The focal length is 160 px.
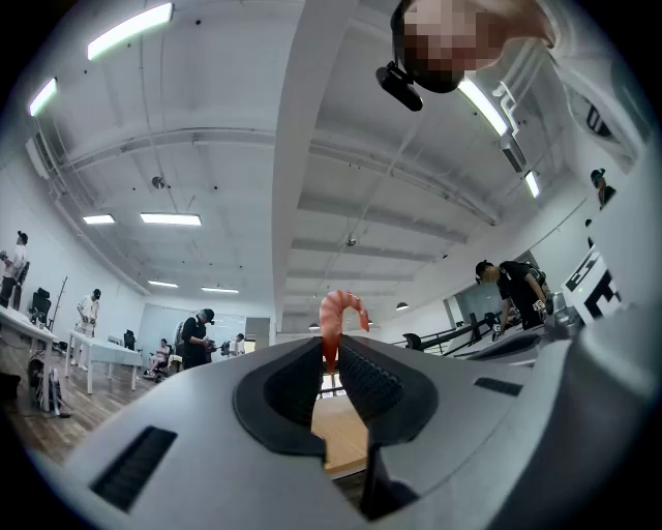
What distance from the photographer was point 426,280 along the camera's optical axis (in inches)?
255.04

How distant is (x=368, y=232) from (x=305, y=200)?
1.97 metres

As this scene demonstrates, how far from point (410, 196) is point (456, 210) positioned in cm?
175.3

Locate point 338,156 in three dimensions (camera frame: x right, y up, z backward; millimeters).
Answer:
(123, 1585, -2072)

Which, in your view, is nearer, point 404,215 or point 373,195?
point 373,195

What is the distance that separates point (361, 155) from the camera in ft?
6.81

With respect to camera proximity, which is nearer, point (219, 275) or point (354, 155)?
point (354, 155)

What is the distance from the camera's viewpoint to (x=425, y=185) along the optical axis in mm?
2655

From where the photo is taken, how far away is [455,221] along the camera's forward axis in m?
3.88

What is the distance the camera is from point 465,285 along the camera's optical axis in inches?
196.29

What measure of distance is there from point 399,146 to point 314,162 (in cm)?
139.3

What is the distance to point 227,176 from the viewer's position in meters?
2.32

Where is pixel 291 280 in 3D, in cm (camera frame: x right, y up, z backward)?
(-152.2, -65.9, -593.4)

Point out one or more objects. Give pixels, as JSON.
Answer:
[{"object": "shrimp", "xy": [337, 317]}]

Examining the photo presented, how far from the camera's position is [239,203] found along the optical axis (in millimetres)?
2870

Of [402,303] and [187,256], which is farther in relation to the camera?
[402,303]

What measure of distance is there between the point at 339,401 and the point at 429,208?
424.0cm

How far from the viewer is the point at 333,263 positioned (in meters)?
5.07
